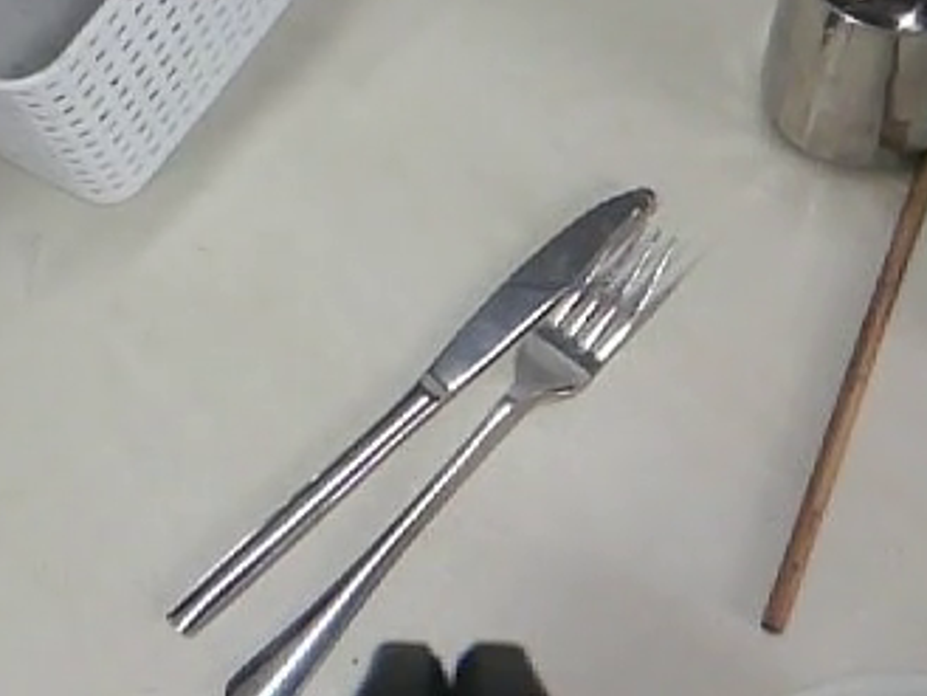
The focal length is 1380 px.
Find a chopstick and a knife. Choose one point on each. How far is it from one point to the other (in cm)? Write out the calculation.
Chopstick: pixel (914, 207), depth ~ 45.5 cm
Knife: pixel (553, 271), depth ~ 46.1 cm
Gap in the image plane ~ 11.9 cm
Depth gap = 46.1 - 45.5 = 0.6 cm
Straight-line distance = sqrt(gap in the image plane**2 + depth gap**2) = sqrt(11.9**2 + 0.6**2) = 11.9 cm
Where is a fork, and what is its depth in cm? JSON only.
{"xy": [626, 286], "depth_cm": 45.8}
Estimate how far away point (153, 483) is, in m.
0.452
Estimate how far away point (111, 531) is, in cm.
44.7
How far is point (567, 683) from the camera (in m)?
0.415
